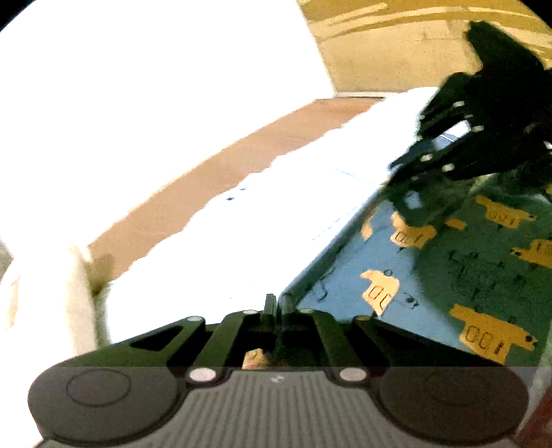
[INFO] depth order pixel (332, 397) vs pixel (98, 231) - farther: pixel (98, 231)
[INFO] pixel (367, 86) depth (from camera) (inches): 46.2
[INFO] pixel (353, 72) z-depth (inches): 46.5
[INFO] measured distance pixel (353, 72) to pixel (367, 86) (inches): 4.7
